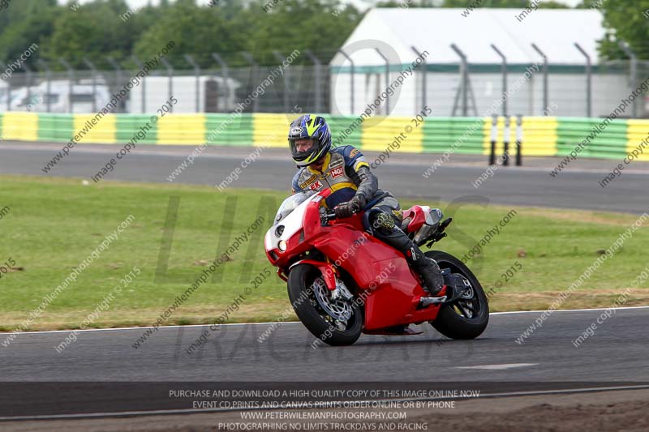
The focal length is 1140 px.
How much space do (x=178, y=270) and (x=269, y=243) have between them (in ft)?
19.2

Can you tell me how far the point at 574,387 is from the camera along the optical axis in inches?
268

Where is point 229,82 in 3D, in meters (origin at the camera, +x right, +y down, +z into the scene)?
(-3.40, -4.77, 40.50)

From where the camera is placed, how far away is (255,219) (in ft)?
63.1

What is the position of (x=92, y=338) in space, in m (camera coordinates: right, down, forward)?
(-1.87, 0.98, 9.12)

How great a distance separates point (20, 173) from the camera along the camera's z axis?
96.4 feet

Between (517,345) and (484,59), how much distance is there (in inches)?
1566

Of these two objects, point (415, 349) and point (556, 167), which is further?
point (556, 167)

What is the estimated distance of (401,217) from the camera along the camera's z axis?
877 cm

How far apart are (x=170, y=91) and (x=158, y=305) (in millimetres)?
31611

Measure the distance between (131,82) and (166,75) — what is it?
1.48m

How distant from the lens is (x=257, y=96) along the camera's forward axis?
3912 cm

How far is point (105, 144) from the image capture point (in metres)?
42.2

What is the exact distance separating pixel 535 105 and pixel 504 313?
3302 cm

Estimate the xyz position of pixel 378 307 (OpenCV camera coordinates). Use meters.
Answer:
(0.40, 0.67, 8.34)

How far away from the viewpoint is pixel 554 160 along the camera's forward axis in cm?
3078

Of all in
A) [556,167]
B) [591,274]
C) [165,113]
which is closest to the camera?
[591,274]

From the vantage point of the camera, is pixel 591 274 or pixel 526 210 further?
pixel 526 210

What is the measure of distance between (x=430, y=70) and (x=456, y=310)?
34.2 m

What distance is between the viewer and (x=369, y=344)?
8578 mm

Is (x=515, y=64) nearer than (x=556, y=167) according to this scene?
No

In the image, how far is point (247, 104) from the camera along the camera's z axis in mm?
39500

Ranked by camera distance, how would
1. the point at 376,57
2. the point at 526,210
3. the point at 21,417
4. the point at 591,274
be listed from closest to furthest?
the point at 21,417 < the point at 591,274 < the point at 526,210 < the point at 376,57
